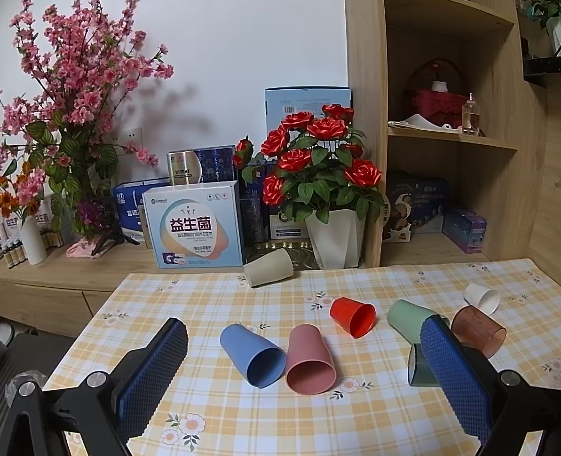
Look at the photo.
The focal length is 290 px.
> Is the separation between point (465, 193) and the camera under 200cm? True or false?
true
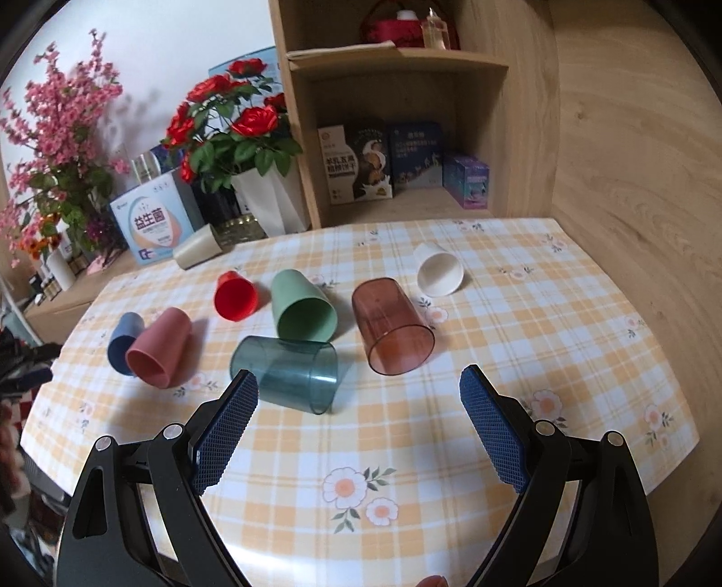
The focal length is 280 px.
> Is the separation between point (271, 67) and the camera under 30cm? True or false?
false
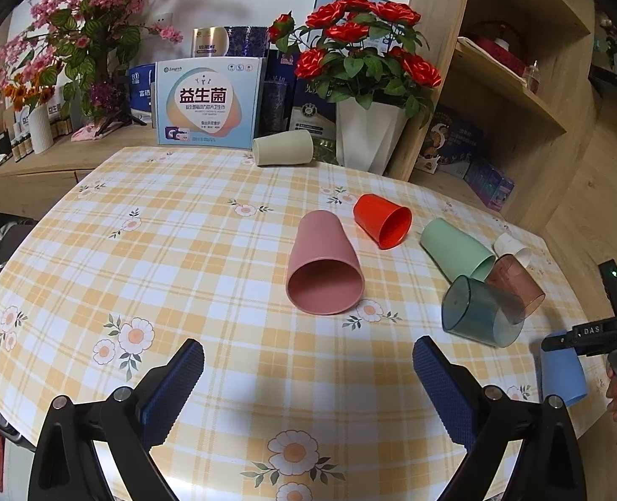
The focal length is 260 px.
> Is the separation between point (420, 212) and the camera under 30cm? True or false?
false
